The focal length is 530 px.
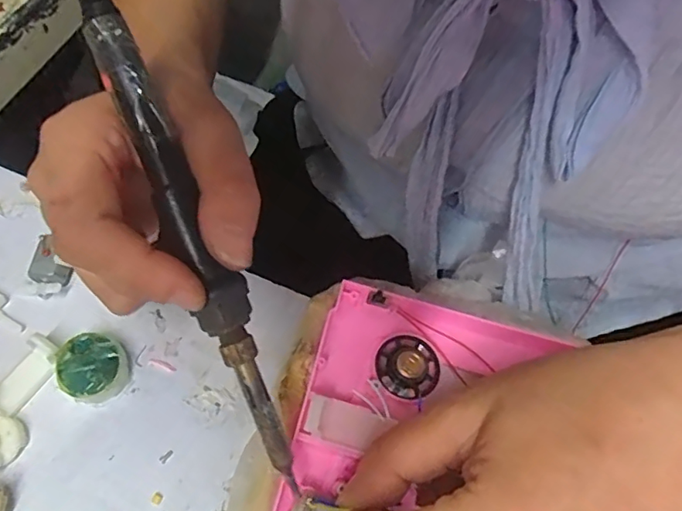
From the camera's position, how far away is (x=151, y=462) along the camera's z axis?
0.244 metres

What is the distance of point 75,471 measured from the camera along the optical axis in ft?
0.775

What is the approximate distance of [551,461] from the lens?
0.146 metres

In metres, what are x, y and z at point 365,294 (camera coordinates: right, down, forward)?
(0.010, 0.018, 0.244)

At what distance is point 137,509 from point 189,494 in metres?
0.025

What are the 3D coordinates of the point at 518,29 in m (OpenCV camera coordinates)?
(0.069, -0.089, 0.220)

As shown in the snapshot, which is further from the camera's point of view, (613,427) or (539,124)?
(539,124)

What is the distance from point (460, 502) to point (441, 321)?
114mm

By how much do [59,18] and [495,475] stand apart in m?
0.439

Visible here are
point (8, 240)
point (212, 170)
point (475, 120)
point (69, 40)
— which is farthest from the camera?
point (69, 40)

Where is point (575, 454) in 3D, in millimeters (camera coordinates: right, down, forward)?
(61, 52, 147)

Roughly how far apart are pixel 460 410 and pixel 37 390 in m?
0.206

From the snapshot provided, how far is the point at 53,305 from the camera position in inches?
10.84

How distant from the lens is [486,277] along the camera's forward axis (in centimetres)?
28.3

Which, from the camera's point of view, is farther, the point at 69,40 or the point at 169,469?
the point at 69,40

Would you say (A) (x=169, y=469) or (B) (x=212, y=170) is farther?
(A) (x=169, y=469)

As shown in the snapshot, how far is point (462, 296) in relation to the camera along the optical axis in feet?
0.906

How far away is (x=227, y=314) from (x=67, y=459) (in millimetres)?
134

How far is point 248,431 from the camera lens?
0.837 feet

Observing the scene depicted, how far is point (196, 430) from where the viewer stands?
0.254m

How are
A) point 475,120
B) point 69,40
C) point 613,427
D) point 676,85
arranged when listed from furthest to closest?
point 69,40
point 475,120
point 676,85
point 613,427

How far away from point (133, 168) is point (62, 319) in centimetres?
13.3

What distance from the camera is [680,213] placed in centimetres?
24.4
